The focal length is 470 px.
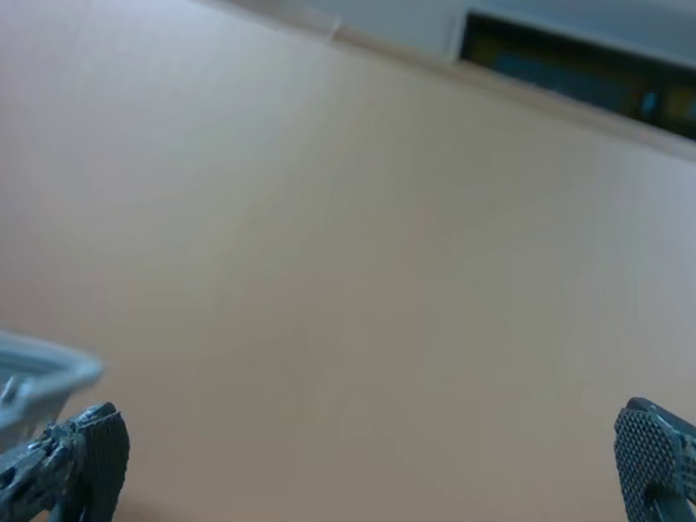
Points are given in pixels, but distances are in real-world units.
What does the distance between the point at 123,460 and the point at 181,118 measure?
0.635 meters

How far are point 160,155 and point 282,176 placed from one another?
16.5 centimetres

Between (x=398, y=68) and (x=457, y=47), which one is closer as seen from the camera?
(x=398, y=68)

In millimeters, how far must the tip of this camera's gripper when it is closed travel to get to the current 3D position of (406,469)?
607

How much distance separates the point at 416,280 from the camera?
0.661 meters

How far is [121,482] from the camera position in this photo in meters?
0.092

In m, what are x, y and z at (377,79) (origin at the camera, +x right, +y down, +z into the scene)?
(0.044, -0.262, 0.677)

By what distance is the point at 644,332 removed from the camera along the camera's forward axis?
67.6 cm

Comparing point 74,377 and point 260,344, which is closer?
point 74,377

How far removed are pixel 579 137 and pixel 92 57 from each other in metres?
0.702

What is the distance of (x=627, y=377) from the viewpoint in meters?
0.670

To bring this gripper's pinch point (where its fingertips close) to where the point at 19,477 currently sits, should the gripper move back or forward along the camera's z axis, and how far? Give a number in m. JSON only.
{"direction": "back", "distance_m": 0.026}

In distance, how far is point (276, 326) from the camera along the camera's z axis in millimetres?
644

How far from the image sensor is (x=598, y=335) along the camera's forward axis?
2.203 feet

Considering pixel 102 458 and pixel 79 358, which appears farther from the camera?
pixel 79 358

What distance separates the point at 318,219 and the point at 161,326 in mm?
252

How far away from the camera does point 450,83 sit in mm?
684

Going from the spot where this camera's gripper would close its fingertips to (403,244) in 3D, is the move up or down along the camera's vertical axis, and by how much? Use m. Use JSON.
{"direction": "up", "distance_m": 0.058}

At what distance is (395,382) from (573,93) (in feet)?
7.532

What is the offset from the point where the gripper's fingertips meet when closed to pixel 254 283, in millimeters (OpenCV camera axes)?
(-130, -4, 551)

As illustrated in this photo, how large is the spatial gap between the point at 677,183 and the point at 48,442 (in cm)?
84.6

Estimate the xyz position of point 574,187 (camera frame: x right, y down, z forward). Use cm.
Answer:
(34.0, -11.0, 68.5)

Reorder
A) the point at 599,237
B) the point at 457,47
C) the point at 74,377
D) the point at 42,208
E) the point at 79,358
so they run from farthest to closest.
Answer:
the point at 457,47 → the point at 599,237 → the point at 42,208 → the point at 79,358 → the point at 74,377

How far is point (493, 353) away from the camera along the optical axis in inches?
25.99

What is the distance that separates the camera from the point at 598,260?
2.229 feet

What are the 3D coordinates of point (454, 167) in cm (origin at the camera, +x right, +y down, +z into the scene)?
(15.5, -13.6, 67.5)

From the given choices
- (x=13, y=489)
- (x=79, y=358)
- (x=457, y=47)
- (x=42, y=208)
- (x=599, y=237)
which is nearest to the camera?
(x=13, y=489)
